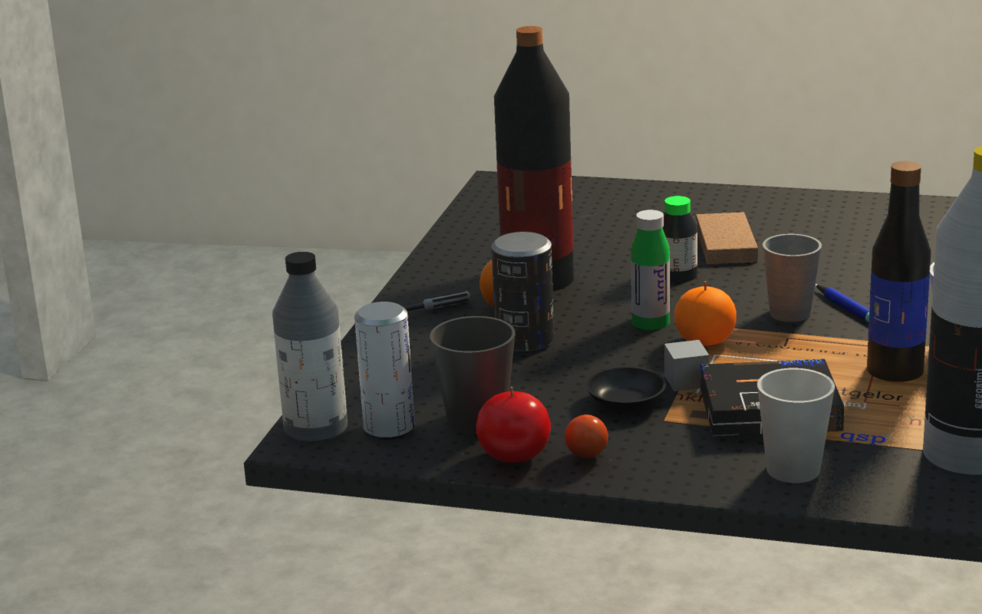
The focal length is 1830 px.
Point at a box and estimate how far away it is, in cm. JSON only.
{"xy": [726, 239], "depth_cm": 225.6}
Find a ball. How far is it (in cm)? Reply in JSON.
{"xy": [586, 436], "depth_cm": 178.2}
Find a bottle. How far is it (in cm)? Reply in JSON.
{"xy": [900, 283], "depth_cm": 188.2}
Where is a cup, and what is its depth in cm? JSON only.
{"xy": [791, 275], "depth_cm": 204.5}
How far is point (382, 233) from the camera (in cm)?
461.6
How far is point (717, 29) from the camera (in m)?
4.229
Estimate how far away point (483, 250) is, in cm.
230.9
